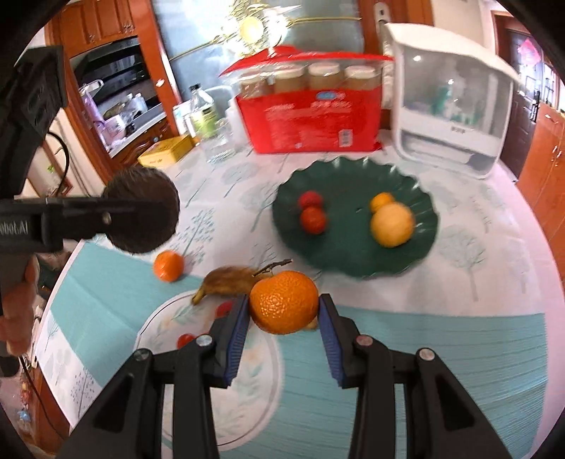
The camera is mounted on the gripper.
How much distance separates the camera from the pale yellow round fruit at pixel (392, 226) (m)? 0.227 metres
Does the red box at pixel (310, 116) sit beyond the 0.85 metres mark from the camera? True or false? False
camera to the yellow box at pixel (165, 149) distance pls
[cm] 53.4 centimetres
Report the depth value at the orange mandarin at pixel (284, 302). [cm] 10.4 centimetres
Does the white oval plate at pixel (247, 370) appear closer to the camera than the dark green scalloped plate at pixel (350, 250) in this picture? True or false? True
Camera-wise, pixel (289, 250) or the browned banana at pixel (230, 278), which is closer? The browned banana at pixel (230, 278)
